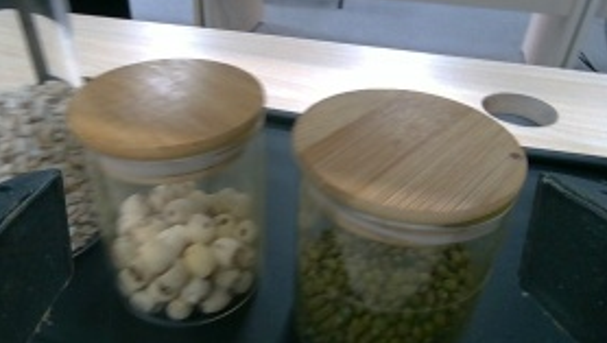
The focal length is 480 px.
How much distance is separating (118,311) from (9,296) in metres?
0.155

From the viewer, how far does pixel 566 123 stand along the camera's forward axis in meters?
0.380

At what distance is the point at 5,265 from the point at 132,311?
155 mm

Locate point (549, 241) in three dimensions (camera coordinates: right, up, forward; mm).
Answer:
(44, -13, 92)

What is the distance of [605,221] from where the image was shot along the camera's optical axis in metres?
0.081

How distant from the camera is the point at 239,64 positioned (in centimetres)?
45.7

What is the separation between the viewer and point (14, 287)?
70mm

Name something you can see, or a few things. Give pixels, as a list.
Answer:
- round bamboo lid [409, 154]

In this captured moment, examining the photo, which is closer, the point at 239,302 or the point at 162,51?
the point at 239,302

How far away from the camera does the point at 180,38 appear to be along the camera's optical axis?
0.504 metres

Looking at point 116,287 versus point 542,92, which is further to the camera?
point 542,92

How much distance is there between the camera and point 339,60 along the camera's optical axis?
47.3 cm

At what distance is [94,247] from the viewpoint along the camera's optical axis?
0.240 m

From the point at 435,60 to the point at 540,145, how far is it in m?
0.161

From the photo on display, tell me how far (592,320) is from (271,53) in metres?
0.428

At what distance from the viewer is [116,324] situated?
20.7 centimetres

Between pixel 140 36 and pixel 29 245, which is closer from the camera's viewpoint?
pixel 29 245

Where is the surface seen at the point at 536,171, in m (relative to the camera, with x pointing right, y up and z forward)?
(0.148, 0.000, 0.325)
